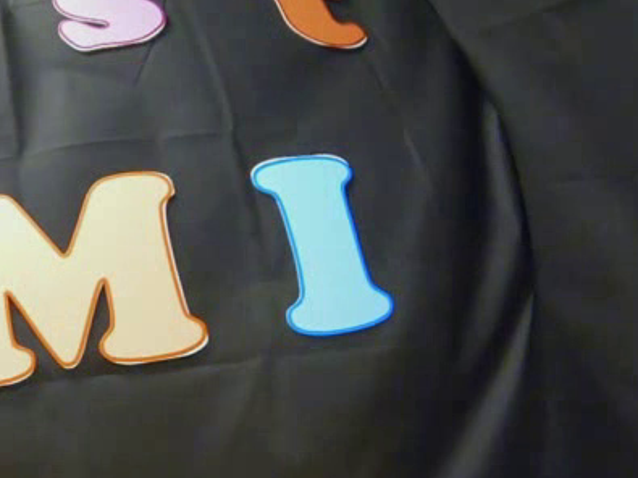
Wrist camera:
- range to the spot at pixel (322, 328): 76 cm
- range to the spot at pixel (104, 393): 62 cm
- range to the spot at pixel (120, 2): 87 cm
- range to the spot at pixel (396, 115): 95 cm
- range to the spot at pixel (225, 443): 67 cm
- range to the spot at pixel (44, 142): 72 cm
